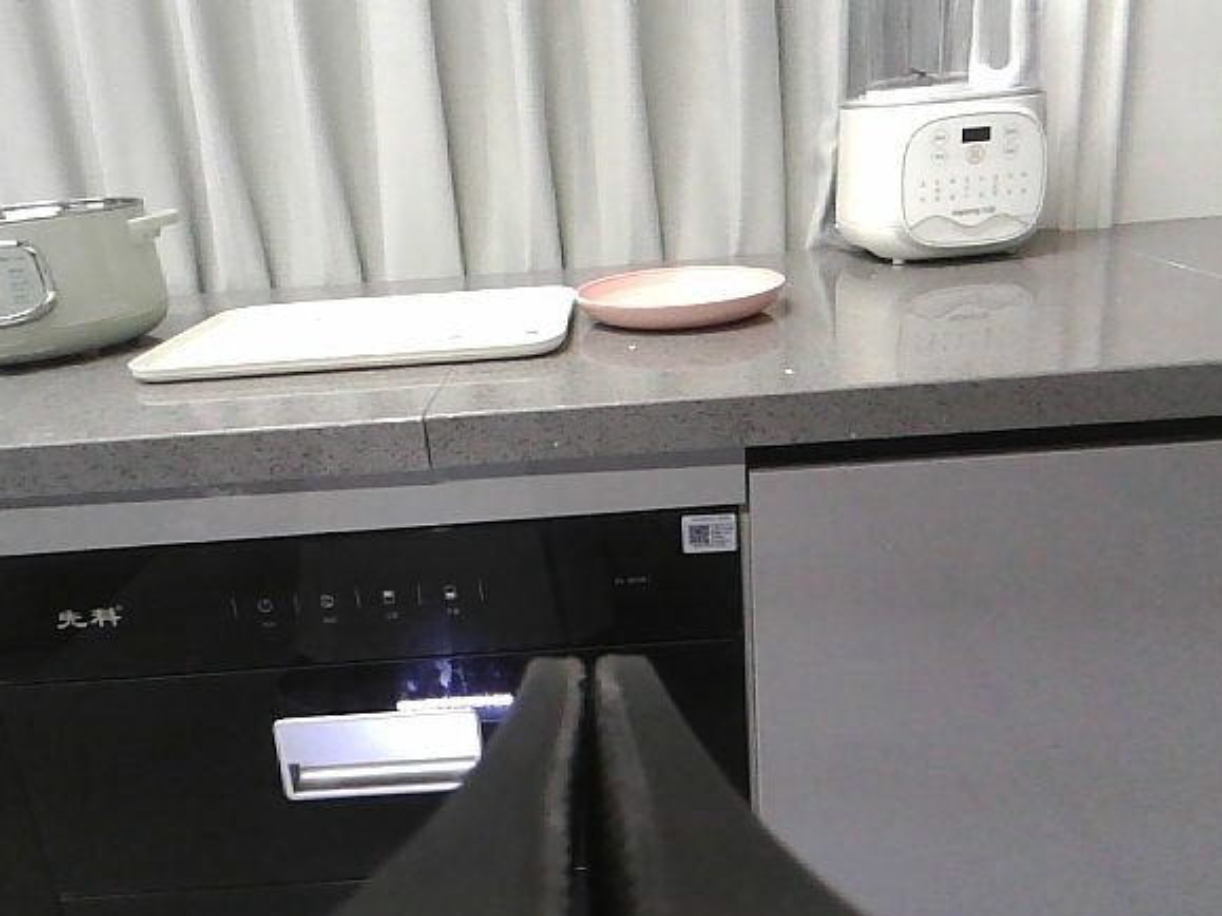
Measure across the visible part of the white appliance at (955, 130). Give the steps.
Real span ~ 21.3 cm
Endpoints: (838, 130), (1043, 130)
Span in pixels = 1043 - 838 = 205 px
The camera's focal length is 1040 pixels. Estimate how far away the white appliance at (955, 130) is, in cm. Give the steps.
Distance = focal length * real span / span in pixels = 1040 * 21.3 / 205 = 108.1 cm
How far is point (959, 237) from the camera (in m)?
1.114
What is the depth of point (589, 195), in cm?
132.9
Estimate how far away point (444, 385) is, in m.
0.820
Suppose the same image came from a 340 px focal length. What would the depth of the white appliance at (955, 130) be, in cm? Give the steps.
Distance = focal length * real span / span in pixels = 340 * 21.3 / 205 = 35.3 cm
